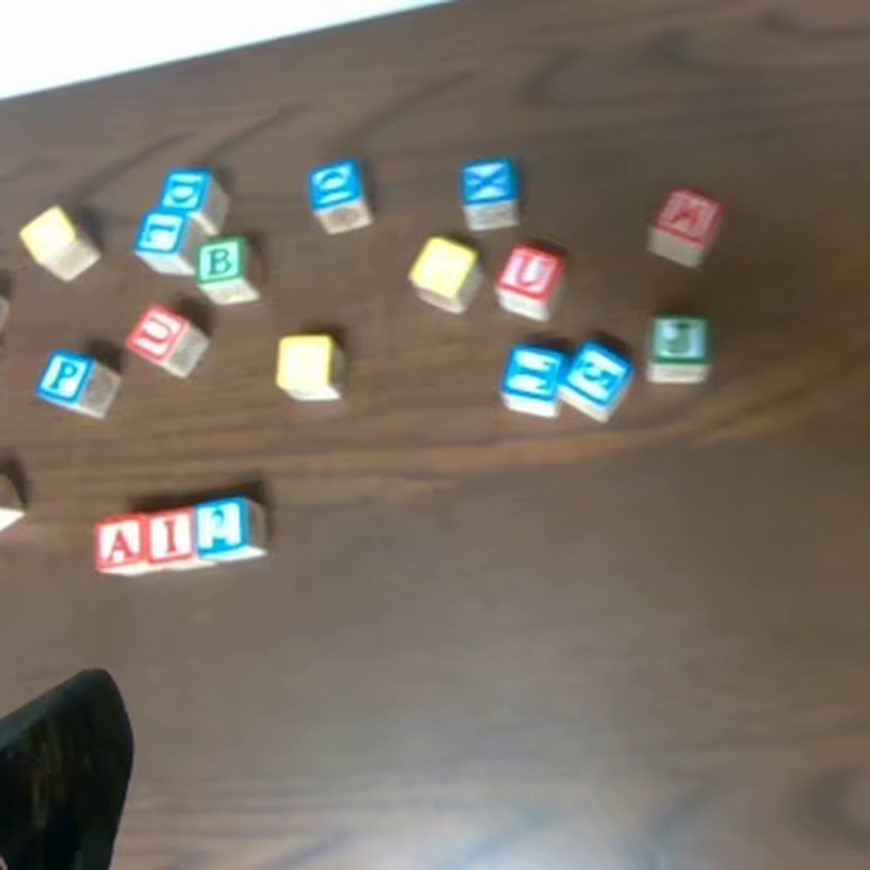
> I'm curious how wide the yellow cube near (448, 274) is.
approximately 3.9cm
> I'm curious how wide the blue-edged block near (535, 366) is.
approximately 3.3cm
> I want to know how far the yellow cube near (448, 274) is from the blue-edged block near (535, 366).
approximately 7.9cm
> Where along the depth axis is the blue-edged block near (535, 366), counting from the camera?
approximately 44.6cm
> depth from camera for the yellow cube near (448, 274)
approximately 46.8cm
